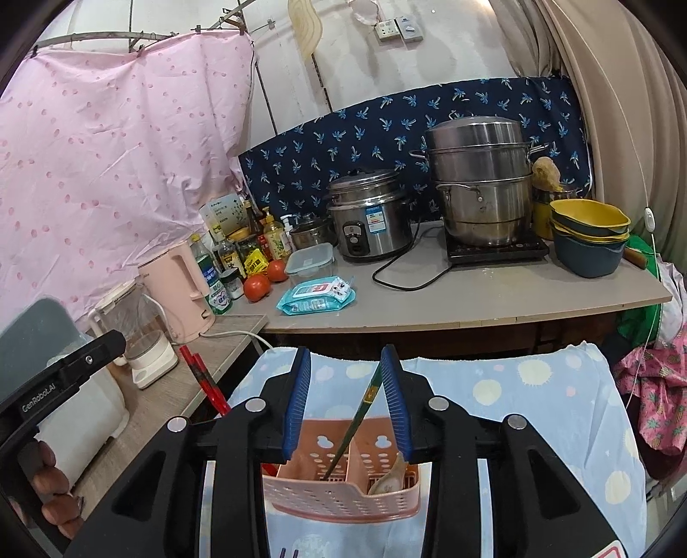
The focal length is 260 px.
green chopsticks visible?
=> Yes
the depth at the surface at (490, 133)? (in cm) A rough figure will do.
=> 45
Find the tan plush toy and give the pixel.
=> Not visible
